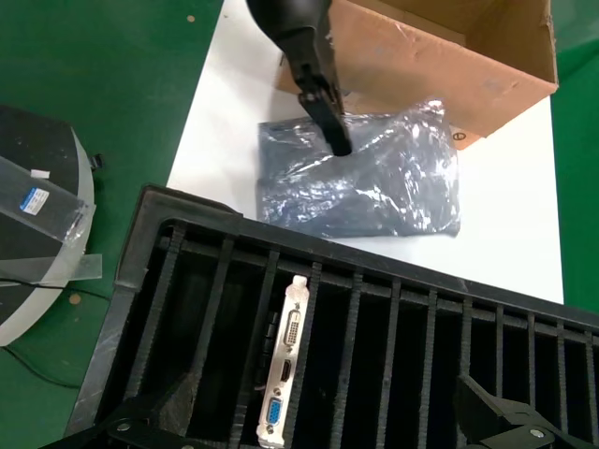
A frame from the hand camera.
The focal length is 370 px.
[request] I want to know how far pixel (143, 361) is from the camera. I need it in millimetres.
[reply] 261 millimetres
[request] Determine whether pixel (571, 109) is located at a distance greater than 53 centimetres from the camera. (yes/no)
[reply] yes
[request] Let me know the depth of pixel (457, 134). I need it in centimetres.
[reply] 52.9 centimetres
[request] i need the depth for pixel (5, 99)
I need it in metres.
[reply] 1.044 metres
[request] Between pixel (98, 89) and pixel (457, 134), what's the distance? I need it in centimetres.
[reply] 108.8 centimetres
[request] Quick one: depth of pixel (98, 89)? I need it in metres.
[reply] 1.131 metres
